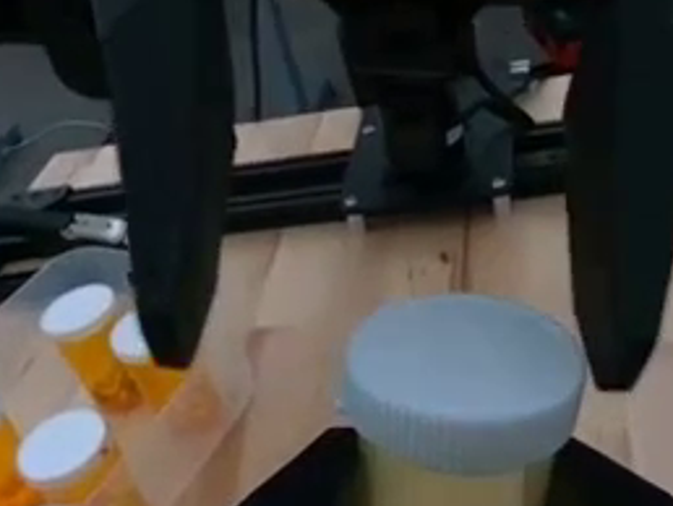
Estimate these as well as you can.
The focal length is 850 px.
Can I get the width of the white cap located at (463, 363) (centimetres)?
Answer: 2.5 cm
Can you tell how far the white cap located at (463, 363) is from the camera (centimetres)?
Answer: 9.2 cm
